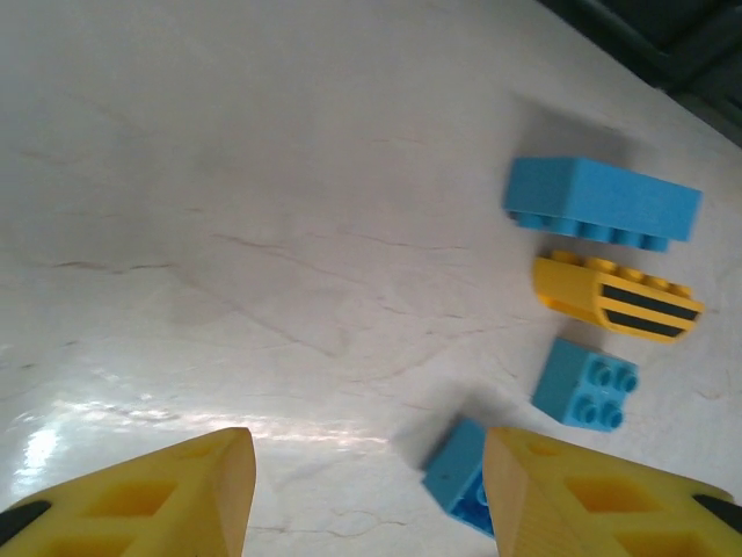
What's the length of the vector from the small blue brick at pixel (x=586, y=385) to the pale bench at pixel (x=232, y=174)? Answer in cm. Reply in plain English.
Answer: In the real scene, the small blue brick at pixel (x=586, y=385) and the pale bench at pixel (x=232, y=174) are separated by 15 cm, point to point.
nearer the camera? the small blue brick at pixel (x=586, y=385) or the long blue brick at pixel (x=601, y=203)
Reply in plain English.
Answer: From the camera's viewpoint, the closer of the small blue brick at pixel (x=586, y=385) and the long blue brick at pixel (x=601, y=203) is the long blue brick.
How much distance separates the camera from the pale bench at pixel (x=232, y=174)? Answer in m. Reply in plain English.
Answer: The pale bench at pixel (x=232, y=174) is at a depth of 0.13 m.
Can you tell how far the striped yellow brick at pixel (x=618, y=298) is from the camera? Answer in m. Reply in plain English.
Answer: Seen from the camera, the striped yellow brick at pixel (x=618, y=298) lies at a depth of 0.16 m.
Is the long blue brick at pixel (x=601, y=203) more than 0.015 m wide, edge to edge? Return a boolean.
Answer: true
